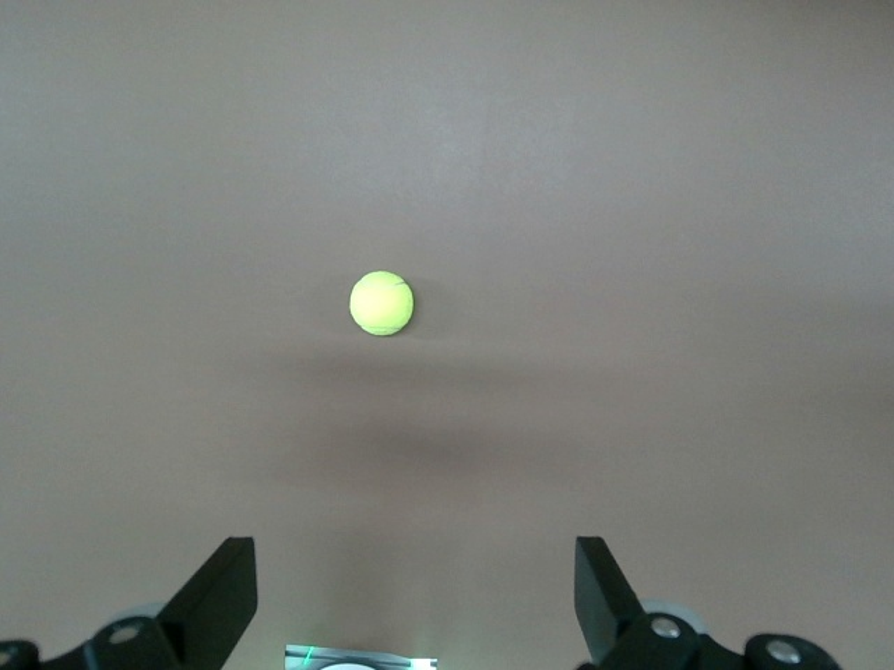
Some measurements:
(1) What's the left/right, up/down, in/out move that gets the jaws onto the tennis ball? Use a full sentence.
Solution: In the end effector's own frame, reaching the tennis ball takes a move of 61mm left, 73mm up and 389mm forward.
